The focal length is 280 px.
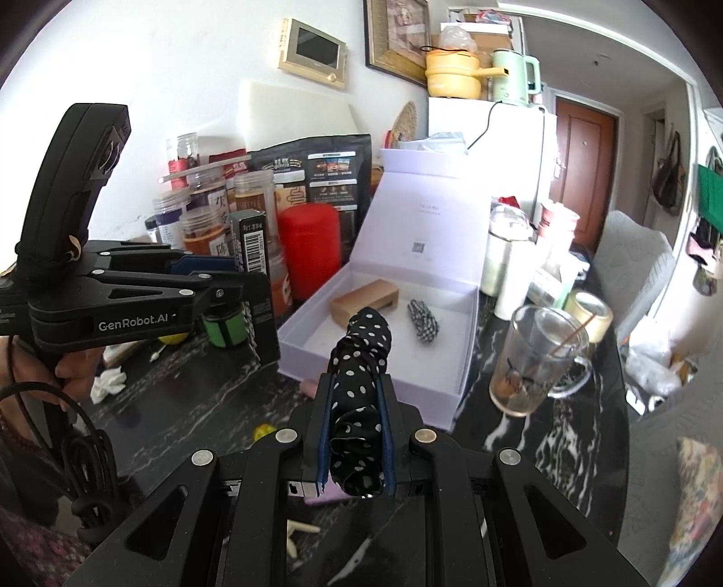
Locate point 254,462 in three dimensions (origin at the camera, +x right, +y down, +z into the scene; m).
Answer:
(-0.027, 0.040, 0.062)

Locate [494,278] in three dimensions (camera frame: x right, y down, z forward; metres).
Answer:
(0.247, -0.052, 0.449)

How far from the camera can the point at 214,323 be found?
1.159ft

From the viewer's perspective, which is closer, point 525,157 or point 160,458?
point 160,458

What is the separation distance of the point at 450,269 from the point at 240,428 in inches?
14.60

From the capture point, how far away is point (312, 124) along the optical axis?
55.9 centimetres

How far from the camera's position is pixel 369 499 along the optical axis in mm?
212

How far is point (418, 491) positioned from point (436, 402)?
0.208m

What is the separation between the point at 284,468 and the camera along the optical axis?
64mm

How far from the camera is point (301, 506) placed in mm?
205

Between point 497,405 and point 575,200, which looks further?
point 575,200

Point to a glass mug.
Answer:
(533, 356)

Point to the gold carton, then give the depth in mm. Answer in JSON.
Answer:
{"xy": [363, 297], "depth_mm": 410}

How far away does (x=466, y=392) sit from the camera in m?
0.312

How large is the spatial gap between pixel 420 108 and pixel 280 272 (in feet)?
3.481

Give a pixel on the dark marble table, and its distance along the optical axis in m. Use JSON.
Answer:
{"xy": [564, 451], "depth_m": 0.221}

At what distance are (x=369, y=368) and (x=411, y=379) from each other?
0.749 feet

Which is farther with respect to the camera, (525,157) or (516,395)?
(525,157)

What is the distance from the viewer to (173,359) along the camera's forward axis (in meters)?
0.359

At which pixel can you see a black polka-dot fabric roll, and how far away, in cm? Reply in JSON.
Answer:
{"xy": [361, 356], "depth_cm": 12.6}

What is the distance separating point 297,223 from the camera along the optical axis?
1.301 feet
